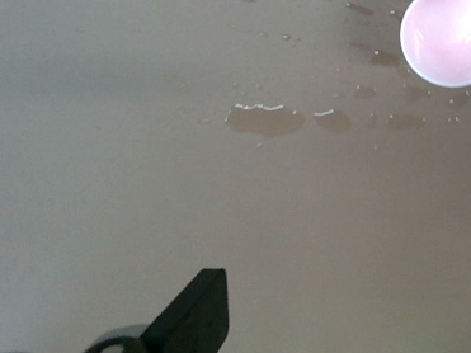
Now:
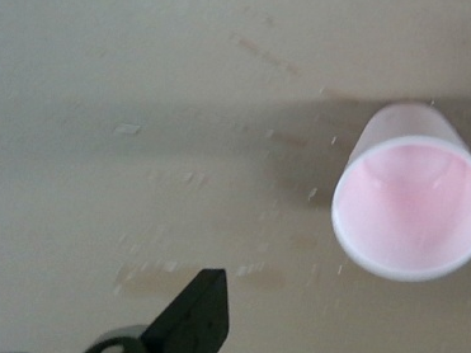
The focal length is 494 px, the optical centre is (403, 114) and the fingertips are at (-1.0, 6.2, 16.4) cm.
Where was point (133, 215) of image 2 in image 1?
[244, 66]
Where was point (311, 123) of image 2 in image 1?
out of view
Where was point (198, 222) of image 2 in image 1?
[290, 73]
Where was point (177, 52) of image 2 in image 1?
out of view
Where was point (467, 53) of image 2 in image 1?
out of view
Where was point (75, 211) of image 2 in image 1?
[202, 62]
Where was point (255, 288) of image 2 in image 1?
[327, 132]
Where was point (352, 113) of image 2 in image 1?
out of view
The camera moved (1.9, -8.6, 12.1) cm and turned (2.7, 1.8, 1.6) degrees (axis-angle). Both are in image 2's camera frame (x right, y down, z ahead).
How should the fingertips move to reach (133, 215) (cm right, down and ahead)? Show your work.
Same point in image 1: (244, 66)
Lens distortion: small
Corrected for the turn = (244, 66) rotated by (-2.7, -1.8, -1.6) degrees = (226, 94)
Shift in y = 94 - 215 = -121 px
Pixels from centre = 94 - 114 = -20 px
Depth = (focal length * move down - pixels from centre * move ahead) / shift = (494 * (-8.6) - (-20) * 12.1) / (-121) = (-4248.4 - (-242)) / (-121) = -4006.4 / (-121) = 33.1 cm
Right of the camera: about -18.3 cm
Down from the camera: about 6.8 cm
Offset = (right, down, depth) - fingertips = (-18.3, 6.8, 33.1) - (-1.0, 6.2, 16.4) = (-17.3, 0.6, 16.7) cm
Between the fingers? no
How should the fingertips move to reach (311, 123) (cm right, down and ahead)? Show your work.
Same point in image 1: out of view, so can't triangulate
Estimated depth: about 30.9 cm
Right of the camera = (x - centre x) * depth / focal length = (311 - 403) * 30.9 / 494 = -5.8 cm
Down from the camera = (y - centre y) * depth / focal length = (123 - 114) * 30.9 / 494 = 0.6 cm
Offset = (right, down, depth) - fingertips = (-5.8, 0.6, 30.9) - (-1.0, 6.2, 16.4) = (-4.8, -5.6, 14.5) cm
Between the fingers? no
